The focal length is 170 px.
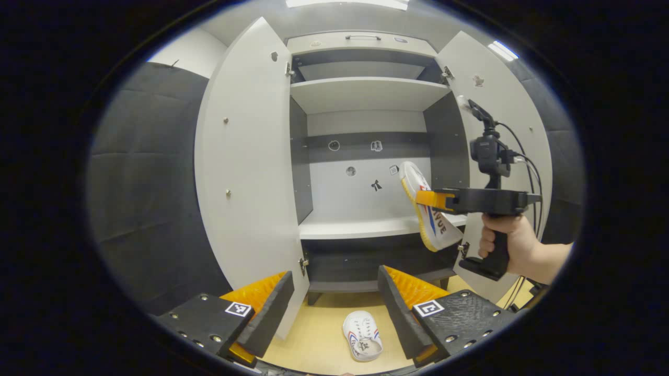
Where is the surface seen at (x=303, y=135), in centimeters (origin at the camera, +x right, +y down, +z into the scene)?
(-8.8, -18.1, 44.9)

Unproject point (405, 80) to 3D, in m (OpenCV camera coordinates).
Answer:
(0.164, -0.291, 0.277)

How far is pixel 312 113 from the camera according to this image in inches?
18.96

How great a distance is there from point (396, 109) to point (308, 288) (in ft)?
2.123

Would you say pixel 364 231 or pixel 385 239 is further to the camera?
pixel 385 239

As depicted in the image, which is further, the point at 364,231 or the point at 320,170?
the point at 320,170

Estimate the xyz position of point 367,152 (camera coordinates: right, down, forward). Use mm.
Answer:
(102, -134, 485)

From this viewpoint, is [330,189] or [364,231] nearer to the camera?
[364,231]

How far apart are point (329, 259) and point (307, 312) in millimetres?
206

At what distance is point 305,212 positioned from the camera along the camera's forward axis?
1.440ft

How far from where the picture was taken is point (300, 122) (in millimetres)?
416

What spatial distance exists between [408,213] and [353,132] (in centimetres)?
33.6

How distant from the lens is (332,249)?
0.513 metres

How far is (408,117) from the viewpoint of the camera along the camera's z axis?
0.462m

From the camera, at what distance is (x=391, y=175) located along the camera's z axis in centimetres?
48.7

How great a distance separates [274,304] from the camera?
0.085m

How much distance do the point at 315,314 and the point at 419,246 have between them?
0.404 m

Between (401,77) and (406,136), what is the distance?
222 mm

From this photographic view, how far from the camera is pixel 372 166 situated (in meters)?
0.489

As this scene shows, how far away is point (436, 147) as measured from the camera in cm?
41.5

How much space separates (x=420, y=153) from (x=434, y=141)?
66 millimetres
